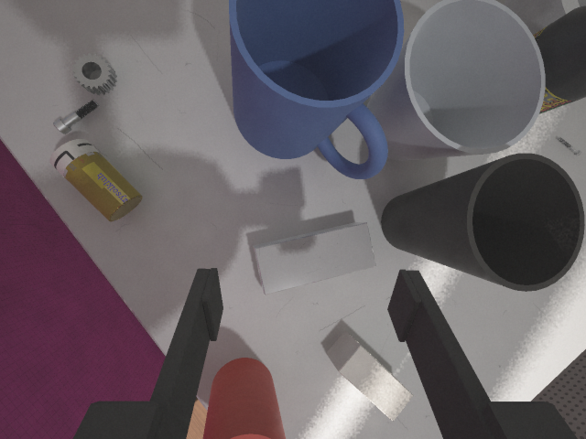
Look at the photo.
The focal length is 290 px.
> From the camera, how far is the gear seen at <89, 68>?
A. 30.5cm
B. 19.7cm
B
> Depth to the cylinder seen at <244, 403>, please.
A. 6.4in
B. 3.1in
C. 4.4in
A
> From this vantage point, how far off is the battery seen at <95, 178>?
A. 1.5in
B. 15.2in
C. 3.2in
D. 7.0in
D
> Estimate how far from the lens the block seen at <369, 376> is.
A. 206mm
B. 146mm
A
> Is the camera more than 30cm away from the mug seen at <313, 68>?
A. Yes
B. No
B
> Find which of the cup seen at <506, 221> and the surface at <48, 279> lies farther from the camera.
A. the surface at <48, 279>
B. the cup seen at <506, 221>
A
